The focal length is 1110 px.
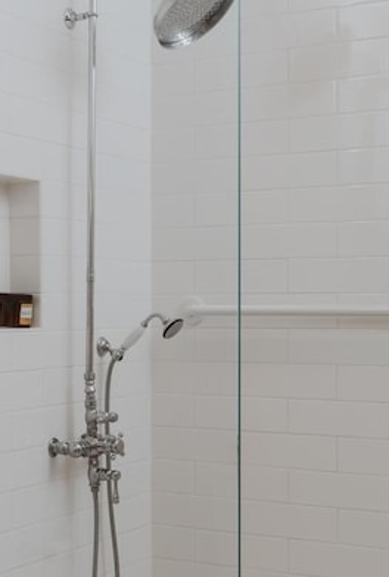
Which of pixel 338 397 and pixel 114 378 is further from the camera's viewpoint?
pixel 338 397

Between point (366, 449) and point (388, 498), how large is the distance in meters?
0.14

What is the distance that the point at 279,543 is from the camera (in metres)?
3.15

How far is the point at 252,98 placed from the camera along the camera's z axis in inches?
125

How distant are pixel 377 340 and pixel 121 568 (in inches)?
46.1

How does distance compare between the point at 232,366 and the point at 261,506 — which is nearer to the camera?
the point at 232,366

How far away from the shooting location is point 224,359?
2093mm

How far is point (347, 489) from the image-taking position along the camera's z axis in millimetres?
3087

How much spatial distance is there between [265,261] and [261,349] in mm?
246

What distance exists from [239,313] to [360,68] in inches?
48.5

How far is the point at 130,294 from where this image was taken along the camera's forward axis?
2188 mm

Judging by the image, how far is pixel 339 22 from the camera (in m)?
3.12

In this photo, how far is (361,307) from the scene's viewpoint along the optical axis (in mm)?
3039

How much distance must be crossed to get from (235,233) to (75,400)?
0.50 meters

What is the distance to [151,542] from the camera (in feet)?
6.98

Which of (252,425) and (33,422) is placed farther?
(252,425)

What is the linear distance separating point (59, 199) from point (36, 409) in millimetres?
443

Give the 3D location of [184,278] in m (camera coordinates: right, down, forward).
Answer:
(-0.02, -0.02, 2.11)

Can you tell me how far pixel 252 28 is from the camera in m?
3.20

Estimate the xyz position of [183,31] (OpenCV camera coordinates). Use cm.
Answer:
(-2, -48, 211)

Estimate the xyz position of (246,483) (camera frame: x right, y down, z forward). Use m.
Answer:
(0.15, 0.56, 3.20)
